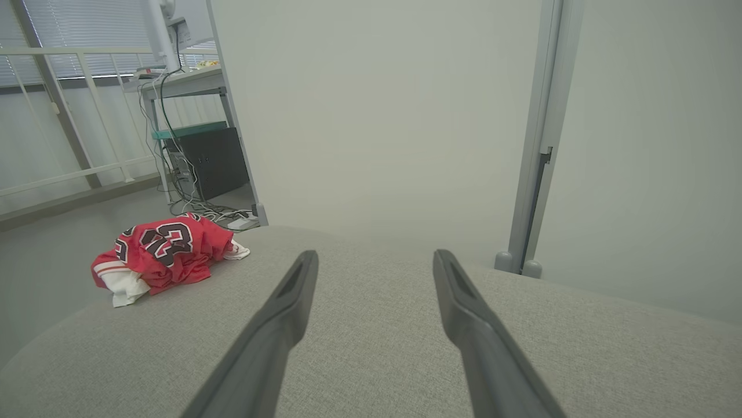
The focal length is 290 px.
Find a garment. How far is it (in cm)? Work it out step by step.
Pixel: (166, 250)
Edges: (157, 221), (177, 284)
Apparent size = √((177 - 157)² + (284 - 221)²) = 66 px
True size ≈ 10.0 cm
Depth = focal length · true size / apparent size = 290 · 10.0 / 66 = 43.9 cm
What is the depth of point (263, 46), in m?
0.872
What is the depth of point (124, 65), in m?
2.441
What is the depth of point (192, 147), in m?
1.973
